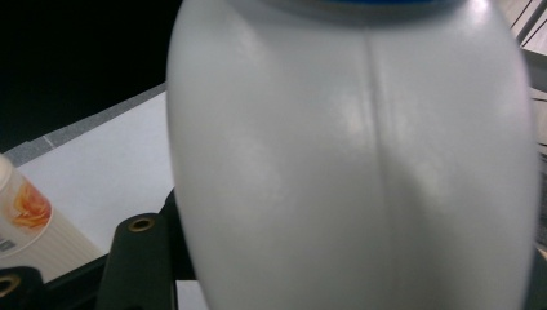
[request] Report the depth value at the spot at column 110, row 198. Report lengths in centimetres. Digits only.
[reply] 36.5
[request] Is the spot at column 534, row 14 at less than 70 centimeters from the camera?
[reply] no
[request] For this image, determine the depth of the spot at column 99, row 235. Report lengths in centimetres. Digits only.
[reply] 33.0
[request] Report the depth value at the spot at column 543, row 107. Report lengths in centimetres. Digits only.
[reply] 152.5
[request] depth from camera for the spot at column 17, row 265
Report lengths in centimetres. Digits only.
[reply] 21.0
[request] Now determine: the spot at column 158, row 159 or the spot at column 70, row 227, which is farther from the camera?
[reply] spot at column 158, row 159
